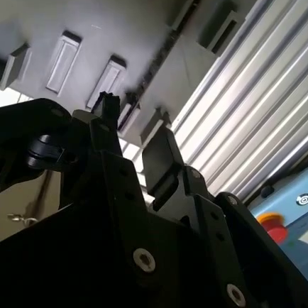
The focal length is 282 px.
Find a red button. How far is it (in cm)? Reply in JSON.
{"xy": [276, 231], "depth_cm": 31.2}
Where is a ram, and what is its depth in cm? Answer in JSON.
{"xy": [157, 60], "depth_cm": 26.4}
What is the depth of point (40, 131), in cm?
9.3
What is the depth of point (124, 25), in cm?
24.8
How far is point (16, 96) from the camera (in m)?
0.285
